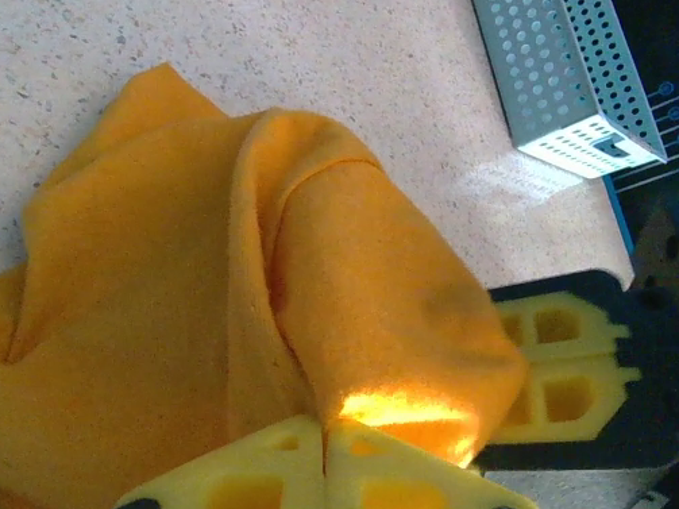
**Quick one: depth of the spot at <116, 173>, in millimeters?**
About 173 millimeters from the camera.

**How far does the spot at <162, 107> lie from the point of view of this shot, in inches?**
The depth is 8.9 inches.

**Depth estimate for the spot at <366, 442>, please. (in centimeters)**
The spot at <366, 442> sits about 8.1 centimeters away.

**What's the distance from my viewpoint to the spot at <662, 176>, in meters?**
0.715 meters.

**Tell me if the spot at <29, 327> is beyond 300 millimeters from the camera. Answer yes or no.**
No.

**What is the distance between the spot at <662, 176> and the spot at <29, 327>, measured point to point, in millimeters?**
Estimated: 775 millimeters.

